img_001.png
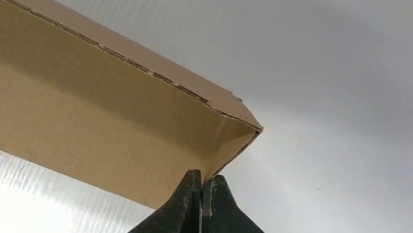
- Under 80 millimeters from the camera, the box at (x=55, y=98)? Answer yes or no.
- No.
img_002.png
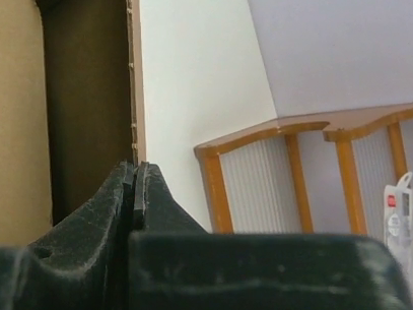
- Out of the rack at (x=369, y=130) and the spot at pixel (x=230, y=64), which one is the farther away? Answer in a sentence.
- I'd go with the spot at pixel (x=230, y=64).
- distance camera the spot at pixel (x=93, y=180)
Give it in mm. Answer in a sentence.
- It's roughly 181 millimeters from the lens.
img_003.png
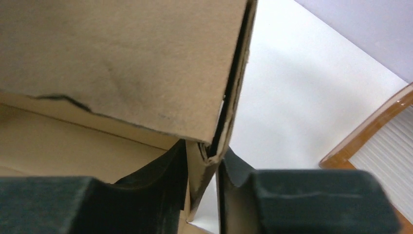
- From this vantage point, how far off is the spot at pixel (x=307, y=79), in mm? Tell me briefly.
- 296 millimeters or so.
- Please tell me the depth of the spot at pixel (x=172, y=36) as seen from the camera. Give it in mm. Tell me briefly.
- About 68 millimeters from the camera.
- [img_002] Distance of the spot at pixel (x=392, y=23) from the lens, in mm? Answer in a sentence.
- It's 490 millimeters away.
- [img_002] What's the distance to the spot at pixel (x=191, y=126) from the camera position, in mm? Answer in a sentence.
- I'd say 507 millimeters.
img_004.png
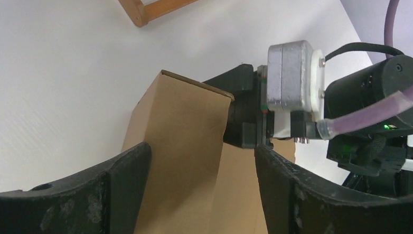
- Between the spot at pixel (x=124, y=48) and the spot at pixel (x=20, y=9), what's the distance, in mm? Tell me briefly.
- About 122 millimeters apart.
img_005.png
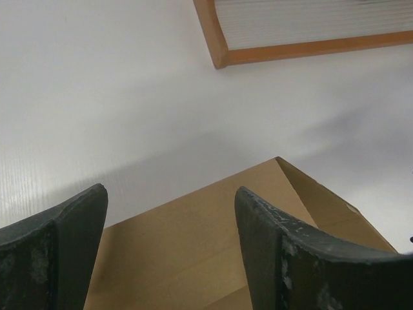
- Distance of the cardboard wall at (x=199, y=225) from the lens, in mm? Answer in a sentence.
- It's about 160 millimeters away.
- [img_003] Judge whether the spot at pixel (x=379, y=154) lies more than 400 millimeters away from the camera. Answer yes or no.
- No.
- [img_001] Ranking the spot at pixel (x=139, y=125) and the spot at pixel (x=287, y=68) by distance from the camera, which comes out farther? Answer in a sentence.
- I think the spot at pixel (x=287, y=68).
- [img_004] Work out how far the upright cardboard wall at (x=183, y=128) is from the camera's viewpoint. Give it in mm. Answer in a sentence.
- The camera is 162 millimeters from the upright cardboard wall at (x=183, y=128).
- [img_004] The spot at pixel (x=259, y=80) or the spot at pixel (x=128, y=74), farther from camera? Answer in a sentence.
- The farther one is the spot at pixel (x=128, y=74).
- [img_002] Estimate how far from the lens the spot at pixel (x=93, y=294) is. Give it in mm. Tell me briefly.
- About 47 millimeters.
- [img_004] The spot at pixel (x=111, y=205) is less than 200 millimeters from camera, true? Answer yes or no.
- Yes.
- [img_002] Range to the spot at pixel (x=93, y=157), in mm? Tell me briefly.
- About 181 millimeters.
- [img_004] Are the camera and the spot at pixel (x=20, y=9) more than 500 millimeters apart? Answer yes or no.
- No.
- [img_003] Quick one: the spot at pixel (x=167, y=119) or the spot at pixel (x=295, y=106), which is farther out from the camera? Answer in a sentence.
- The spot at pixel (x=295, y=106) is the farther one.
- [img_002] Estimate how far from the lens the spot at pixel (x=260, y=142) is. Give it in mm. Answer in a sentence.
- The camera is 588 millimeters from the spot at pixel (x=260, y=142).
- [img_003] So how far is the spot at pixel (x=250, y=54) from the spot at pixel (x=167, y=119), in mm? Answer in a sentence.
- The distance is about 274 millimeters.
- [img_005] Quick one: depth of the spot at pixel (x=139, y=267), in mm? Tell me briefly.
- Roughly 146 millimeters.
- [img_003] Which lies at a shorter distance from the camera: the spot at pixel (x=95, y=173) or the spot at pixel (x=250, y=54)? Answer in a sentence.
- The nearer one is the spot at pixel (x=95, y=173).
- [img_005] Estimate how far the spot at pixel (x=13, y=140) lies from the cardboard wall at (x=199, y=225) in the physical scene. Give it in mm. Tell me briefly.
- Around 294 millimeters.
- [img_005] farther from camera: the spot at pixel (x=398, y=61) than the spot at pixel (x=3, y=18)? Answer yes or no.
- Yes.
